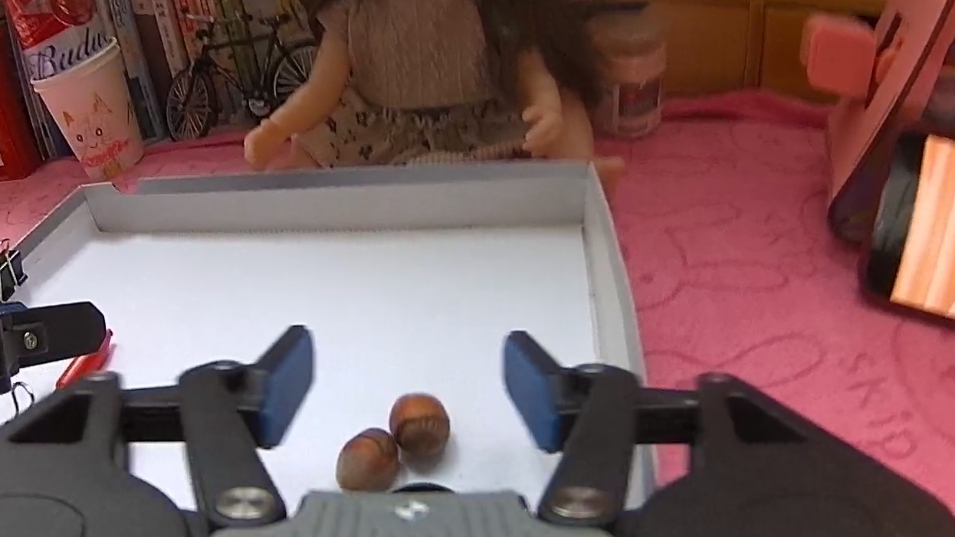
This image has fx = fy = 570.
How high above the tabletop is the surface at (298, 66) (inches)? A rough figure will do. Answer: 2
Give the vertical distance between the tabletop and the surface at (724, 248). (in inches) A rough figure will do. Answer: 0
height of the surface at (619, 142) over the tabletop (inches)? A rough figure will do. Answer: 0
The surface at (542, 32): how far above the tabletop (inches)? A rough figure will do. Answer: 3
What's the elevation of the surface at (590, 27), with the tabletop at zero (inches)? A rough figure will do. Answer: 3
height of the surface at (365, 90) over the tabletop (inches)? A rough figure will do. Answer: 2
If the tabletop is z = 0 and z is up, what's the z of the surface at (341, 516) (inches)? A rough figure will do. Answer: 4
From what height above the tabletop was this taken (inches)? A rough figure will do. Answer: 6
